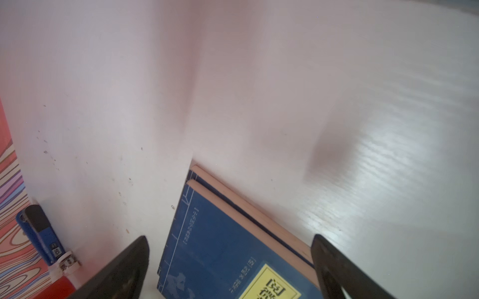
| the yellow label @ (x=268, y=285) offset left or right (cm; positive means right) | 3.1 |
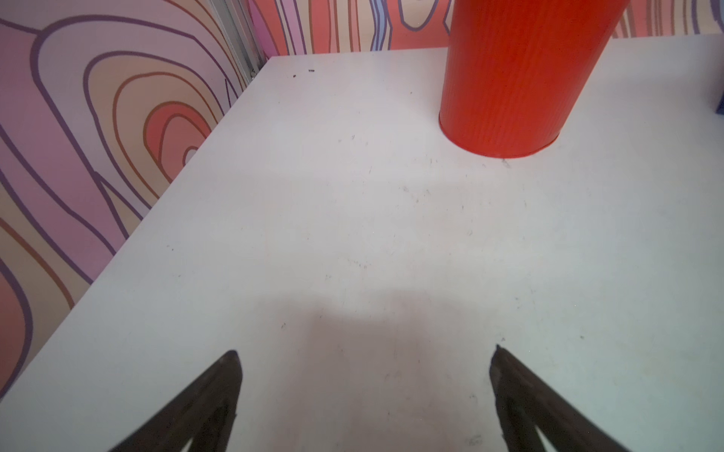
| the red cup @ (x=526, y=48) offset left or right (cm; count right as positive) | 9.9 |
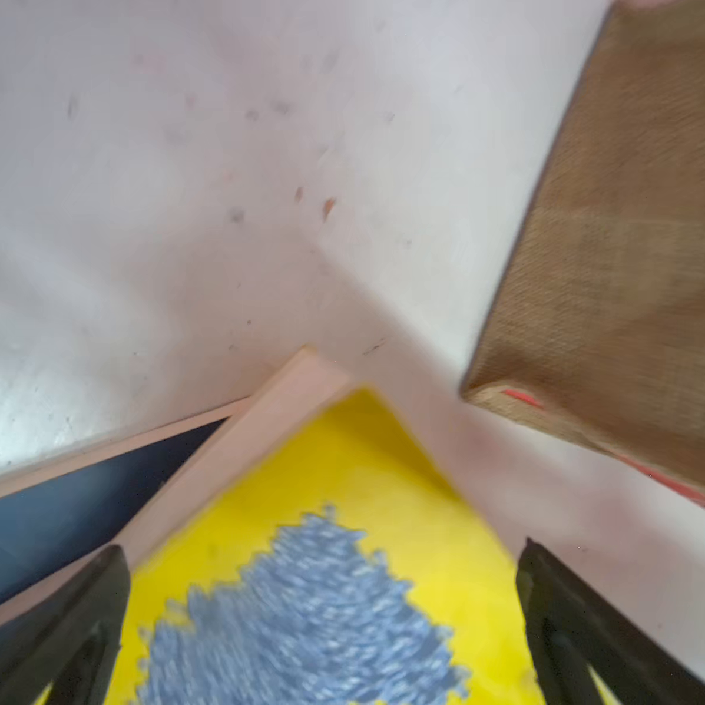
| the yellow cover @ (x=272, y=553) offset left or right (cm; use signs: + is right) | -1.3 |
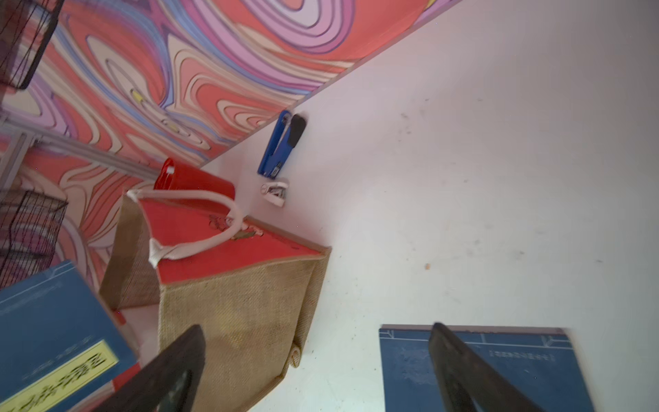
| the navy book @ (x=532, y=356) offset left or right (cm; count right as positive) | 21.4 |
